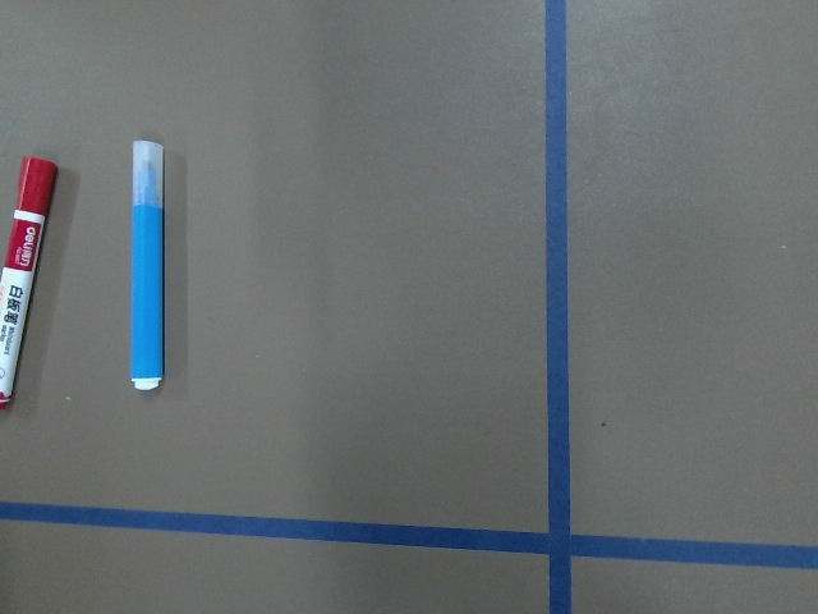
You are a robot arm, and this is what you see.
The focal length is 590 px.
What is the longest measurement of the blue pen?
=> It's about 5.3 inches long.
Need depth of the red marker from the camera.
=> About 13.1 inches from the camera.
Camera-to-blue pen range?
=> 12.5 inches.
